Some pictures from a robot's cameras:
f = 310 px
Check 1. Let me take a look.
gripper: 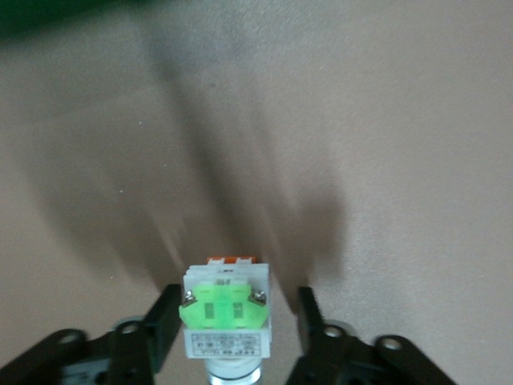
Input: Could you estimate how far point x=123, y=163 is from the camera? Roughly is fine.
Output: 145mm
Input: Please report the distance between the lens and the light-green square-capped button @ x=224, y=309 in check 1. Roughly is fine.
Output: 129mm
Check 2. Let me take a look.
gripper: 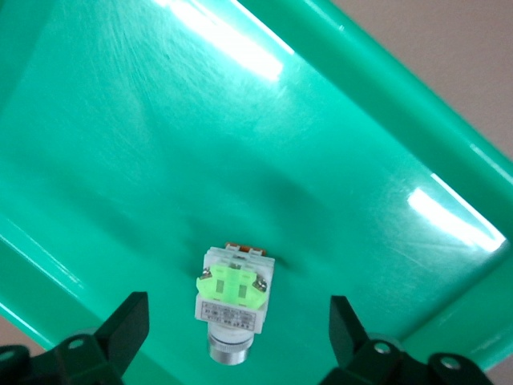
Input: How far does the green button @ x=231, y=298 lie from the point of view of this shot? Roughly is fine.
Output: 161mm
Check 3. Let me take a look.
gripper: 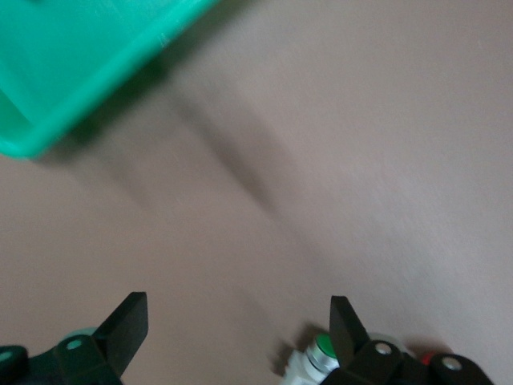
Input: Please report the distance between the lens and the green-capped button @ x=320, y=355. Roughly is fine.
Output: 244mm
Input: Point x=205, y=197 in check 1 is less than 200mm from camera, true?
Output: yep
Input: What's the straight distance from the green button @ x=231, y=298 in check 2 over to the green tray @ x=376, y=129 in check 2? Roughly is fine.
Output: 114mm
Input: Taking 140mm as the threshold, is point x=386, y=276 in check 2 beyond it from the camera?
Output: yep
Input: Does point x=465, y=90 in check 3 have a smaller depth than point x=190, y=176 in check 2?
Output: nope
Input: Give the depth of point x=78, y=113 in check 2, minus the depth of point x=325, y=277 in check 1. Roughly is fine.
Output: 27mm
